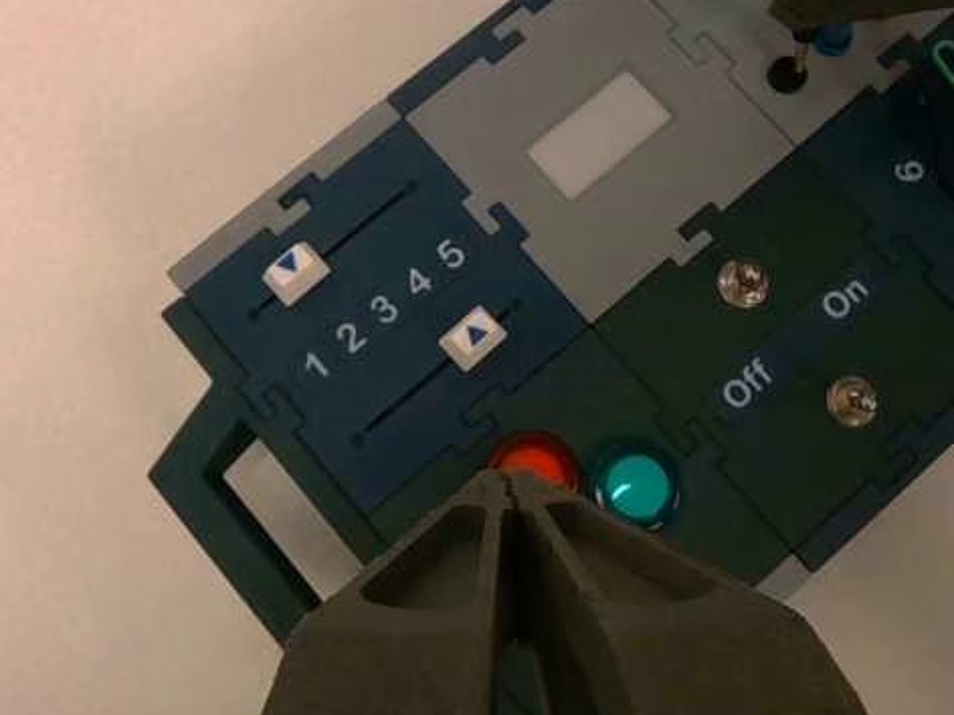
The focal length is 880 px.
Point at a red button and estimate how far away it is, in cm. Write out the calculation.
Position in the image: (532, 453)
Opposite edges: (500, 445), (578, 466)
Span in the image = √((578 - 500)² + (466 - 445)²) = 81 px
Actual span ≈ 2.6 cm
Depth = focal length × actual span / span in the image = 880 × 2.6 / 81 = 28.2 cm
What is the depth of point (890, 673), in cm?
35.9
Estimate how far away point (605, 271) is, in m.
0.30
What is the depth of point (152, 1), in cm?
41.2
